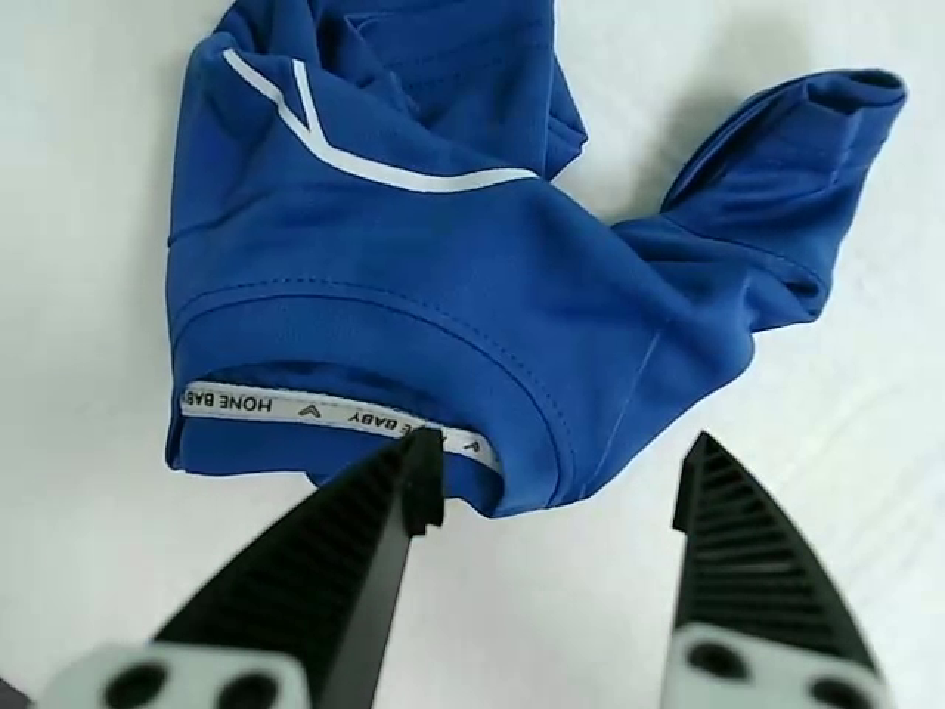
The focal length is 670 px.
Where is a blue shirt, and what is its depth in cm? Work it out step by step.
Position in the image: (445, 282)
Opposite edges: (171, 207), (824, 304)
Size in the image = sqrt((824 - 171)^2 + (304 - 207)^2) = 660 px
Actual size ≈ 17.9 cm
Depth = focal length * actual size / size in the image = 670 * 17.9 / 660 = 18.2 cm
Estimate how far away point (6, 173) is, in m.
0.219
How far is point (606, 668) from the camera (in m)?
0.227
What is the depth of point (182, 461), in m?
0.188
